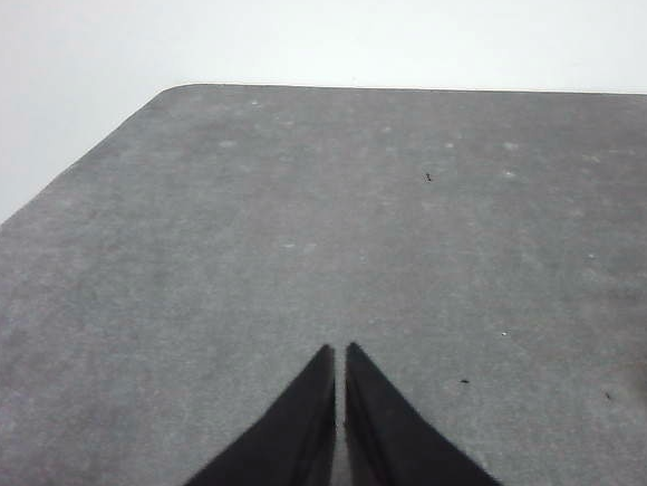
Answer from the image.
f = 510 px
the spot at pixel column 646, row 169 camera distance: 48.3 cm.
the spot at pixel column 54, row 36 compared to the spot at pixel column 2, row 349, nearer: The spot at pixel column 2, row 349.
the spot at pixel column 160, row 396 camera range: 26.4 cm.
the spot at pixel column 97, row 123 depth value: 76.9 cm.
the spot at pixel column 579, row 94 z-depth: 67.9 cm.
